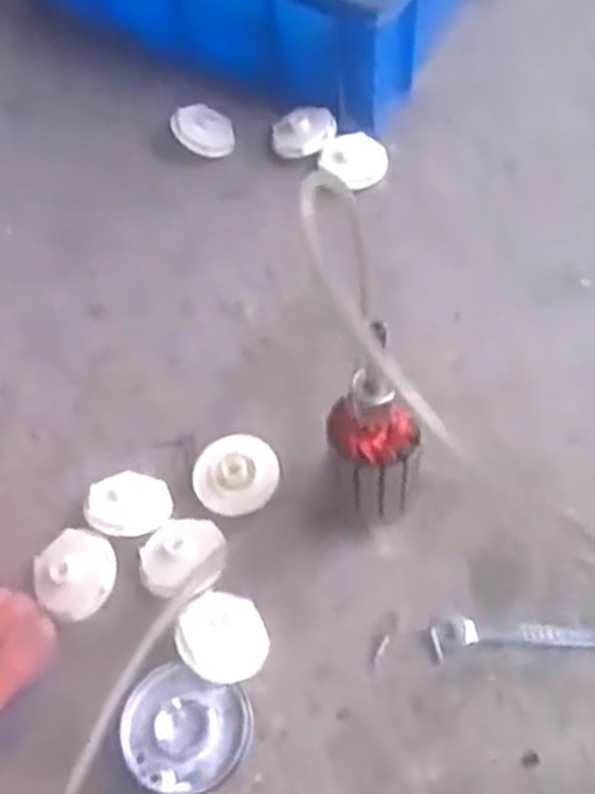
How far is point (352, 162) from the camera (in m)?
0.80
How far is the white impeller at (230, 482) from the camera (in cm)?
63.9
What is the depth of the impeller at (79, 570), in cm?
60.0
